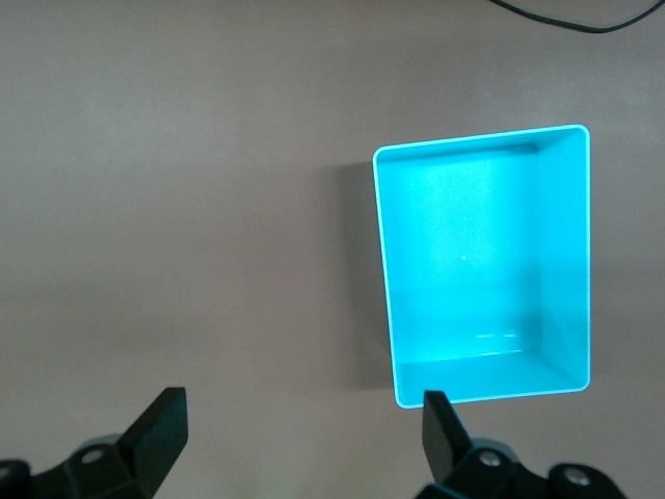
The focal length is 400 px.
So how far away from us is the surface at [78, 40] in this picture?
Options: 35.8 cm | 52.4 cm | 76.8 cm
52.4 cm
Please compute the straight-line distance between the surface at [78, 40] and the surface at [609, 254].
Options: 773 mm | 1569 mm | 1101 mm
773 mm
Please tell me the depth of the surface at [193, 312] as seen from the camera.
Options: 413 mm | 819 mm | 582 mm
582 mm
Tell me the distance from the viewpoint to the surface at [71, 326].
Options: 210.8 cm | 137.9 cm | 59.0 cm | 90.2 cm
59.0 cm
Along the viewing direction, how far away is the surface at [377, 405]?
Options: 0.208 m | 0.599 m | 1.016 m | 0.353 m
0.599 m
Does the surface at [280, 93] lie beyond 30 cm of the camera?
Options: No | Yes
Yes
